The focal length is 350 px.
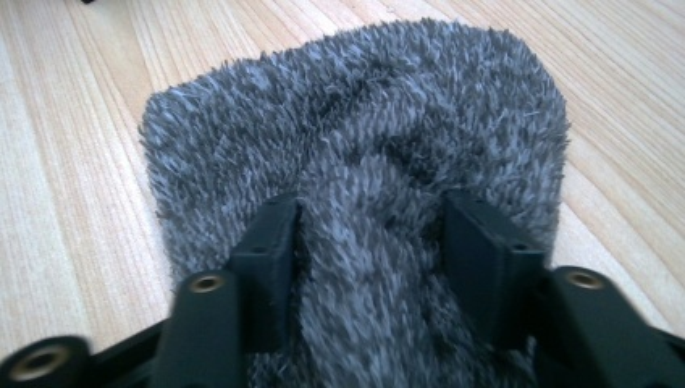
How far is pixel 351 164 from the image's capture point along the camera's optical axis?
0.108 meters

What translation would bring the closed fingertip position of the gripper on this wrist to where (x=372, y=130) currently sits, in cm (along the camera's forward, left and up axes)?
(0.1, -0.1, 2.7)

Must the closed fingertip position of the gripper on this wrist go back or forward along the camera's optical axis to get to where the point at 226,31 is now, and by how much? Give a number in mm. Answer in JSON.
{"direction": "forward", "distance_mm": 39}

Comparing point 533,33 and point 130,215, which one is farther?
point 533,33

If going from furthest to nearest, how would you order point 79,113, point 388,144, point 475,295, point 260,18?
point 260,18 → point 79,113 → point 388,144 → point 475,295

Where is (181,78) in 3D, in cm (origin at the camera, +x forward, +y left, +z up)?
(14.1, 6.5, 4.7)

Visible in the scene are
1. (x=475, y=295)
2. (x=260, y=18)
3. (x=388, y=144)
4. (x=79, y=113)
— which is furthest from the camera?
(x=260, y=18)

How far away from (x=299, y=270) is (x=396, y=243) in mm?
27

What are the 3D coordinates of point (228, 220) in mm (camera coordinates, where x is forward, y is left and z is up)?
(99, 32, -8)

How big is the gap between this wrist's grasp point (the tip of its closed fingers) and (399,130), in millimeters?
29

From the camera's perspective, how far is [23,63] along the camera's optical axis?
0.472ft

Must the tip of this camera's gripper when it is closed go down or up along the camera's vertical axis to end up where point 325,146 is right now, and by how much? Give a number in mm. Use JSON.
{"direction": "up", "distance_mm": 22}

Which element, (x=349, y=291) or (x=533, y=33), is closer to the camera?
(x=349, y=291)

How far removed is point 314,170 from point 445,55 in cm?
7.1

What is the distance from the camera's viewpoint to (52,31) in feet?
0.494

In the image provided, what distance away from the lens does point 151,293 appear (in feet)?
0.359

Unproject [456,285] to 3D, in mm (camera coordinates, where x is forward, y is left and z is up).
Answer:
(88, -29, -23)

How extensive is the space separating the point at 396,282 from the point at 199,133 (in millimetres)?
77

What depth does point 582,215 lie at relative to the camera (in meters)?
0.121

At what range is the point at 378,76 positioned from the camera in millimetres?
132

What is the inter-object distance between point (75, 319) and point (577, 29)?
222mm

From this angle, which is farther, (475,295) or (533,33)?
(533,33)

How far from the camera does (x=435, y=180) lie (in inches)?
4.21

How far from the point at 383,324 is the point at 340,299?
1.2 centimetres

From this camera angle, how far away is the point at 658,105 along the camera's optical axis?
5.48 inches

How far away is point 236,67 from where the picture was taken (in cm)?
12.9

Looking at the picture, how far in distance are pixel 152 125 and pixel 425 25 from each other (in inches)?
4.35
